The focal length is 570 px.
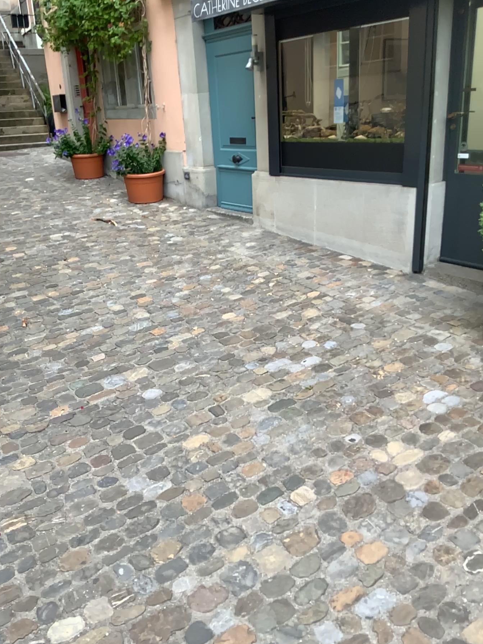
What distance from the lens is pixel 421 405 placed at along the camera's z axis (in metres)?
2.78

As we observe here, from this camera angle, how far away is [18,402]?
2954 millimetres

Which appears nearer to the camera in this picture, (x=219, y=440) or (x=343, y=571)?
(x=343, y=571)

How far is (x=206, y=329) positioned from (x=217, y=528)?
67.2 inches

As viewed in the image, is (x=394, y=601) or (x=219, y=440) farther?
(x=219, y=440)

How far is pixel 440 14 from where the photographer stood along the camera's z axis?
382cm

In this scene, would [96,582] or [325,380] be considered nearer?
[96,582]

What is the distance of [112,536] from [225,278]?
8.84ft

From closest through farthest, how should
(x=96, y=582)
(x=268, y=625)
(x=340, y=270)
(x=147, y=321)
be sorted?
(x=268, y=625), (x=96, y=582), (x=147, y=321), (x=340, y=270)

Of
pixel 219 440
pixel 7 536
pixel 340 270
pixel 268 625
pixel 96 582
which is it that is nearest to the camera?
pixel 268 625

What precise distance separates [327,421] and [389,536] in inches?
28.8

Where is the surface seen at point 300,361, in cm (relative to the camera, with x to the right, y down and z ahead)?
(33, 22, 321)

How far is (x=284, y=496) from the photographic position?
2.24m

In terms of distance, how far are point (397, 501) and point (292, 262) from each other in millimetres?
2900

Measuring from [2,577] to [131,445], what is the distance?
784mm

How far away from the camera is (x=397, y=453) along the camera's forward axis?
244 cm

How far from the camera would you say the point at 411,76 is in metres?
4.04

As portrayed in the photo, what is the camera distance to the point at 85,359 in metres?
3.35

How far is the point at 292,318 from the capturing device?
12.3 ft

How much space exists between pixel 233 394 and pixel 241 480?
66cm

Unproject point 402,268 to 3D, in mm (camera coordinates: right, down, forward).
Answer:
(1251, -420, 4433)

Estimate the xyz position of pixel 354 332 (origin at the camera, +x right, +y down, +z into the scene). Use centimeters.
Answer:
(69, 6, 351)

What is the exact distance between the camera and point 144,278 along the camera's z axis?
4.55m
